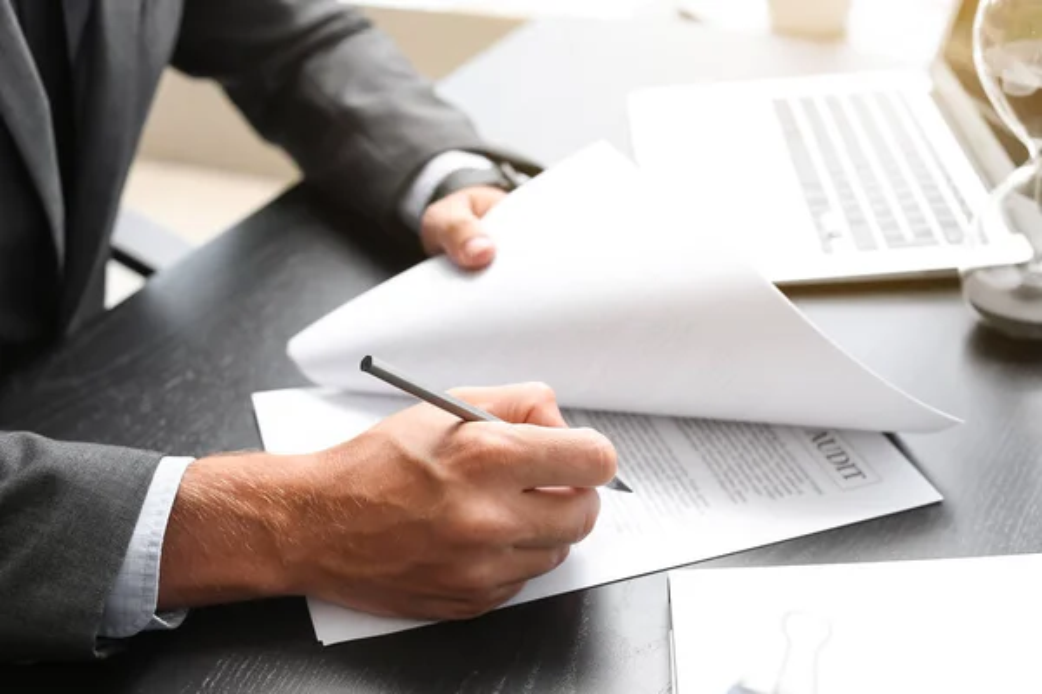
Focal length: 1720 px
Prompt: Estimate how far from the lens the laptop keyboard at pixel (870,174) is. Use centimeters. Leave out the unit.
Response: 91

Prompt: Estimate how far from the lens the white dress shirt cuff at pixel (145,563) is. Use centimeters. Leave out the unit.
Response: 70

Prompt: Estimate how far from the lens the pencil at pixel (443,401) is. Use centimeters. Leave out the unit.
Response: 70

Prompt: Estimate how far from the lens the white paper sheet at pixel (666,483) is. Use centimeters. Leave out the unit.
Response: 74

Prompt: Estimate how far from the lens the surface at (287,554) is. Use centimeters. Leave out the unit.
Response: 69

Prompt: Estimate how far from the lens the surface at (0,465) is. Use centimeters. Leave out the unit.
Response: 71

